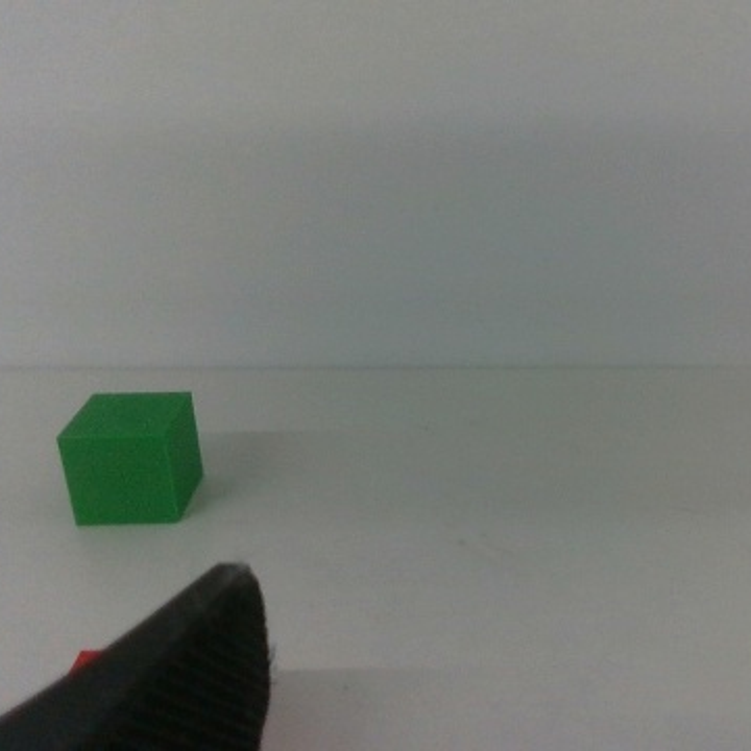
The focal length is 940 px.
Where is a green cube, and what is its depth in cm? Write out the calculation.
Location: (128, 459)
Opposite edges: (61, 458), (201, 458)
Size in the image = 201 - 61 = 140 px
True size ~ 6.9 cm
Depth = focal length * true size / size in the image = 940 * 6.9 / 140 = 46.3 cm
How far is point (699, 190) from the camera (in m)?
0.614
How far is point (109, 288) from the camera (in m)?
0.647
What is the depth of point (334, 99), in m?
0.593
